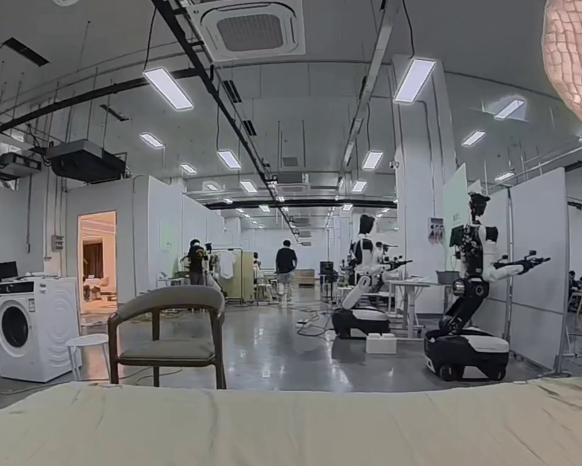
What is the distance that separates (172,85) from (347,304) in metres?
3.750

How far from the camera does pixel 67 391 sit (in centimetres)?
87.5

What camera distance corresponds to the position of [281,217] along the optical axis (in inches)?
326.05

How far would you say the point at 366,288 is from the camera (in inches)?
163.52

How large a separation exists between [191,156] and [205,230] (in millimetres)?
2037

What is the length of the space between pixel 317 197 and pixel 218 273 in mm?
3097

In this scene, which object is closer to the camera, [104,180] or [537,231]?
[537,231]

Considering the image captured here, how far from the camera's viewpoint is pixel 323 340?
4060mm

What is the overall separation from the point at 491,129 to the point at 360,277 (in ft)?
19.966

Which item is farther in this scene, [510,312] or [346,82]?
[346,82]

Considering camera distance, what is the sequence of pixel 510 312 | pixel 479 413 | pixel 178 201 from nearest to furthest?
pixel 479 413
pixel 510 312
pixel 178 201

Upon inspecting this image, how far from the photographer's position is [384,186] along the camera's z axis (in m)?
8.255

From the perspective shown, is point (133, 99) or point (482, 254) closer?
point (482, 254)

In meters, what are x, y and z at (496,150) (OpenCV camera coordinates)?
(5.176, -2.390, 7.822)

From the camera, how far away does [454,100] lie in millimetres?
6772

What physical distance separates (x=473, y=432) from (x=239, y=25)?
3642mm

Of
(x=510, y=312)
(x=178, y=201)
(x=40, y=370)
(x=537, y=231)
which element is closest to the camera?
(x=40, y=370)

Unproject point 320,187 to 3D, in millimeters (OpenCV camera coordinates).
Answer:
(727, -1160, 8700)

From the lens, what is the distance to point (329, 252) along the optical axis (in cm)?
800.9

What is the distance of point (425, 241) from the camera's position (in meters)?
5.997

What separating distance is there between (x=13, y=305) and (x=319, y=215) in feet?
22.131

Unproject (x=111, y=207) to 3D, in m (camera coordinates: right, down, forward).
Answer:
(-3.984, -0.752, 7.141)

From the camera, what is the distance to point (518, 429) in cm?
61.0
